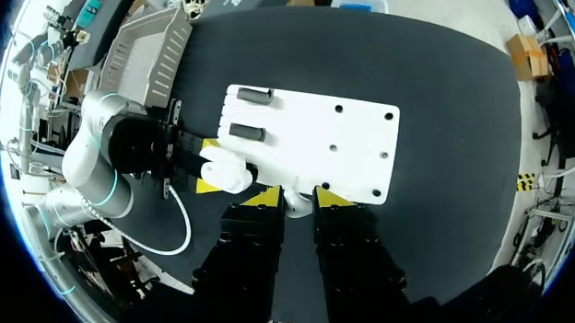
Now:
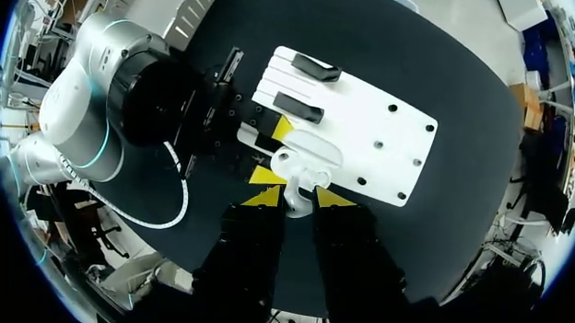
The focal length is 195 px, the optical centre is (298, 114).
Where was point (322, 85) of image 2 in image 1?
[266, 107]
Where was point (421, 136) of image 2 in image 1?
[381, 127]
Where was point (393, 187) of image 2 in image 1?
[365, 185]
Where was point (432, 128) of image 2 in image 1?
[391, 115]
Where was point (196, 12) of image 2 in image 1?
[166, 74]
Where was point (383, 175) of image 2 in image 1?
[349, 175]
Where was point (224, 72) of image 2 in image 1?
[170, 117]
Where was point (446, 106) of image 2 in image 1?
[408, 90]
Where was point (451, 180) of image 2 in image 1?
[437, 163]
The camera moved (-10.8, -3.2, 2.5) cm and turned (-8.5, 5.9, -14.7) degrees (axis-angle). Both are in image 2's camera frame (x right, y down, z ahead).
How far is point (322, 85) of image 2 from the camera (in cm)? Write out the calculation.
Match in image 1: (266, 107)
Lens distortion: small
Without the rotation = (266, 107) rotated by (8.5, -5.9, 14.7) degrees = (251, 67)
Disparity in x = 251 − 322 = -71 px
Pixels from centre = 251 − 298 = -47 px
Depth = (focal length × move right − pixels from centre × move ahead) ÷ disparity = (195 × (-10.8) − (-47) × 2.5) ÷ (-71) = (-2106 − (-117.5)) ÷ (-71) = -1988.5 ÷ (-71) = 28.0 cm
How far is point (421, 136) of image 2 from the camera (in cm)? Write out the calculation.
Match in image 1: (381, 127)
Lens distortion: too large to triangulate
Depth ≈ 27.4 cm
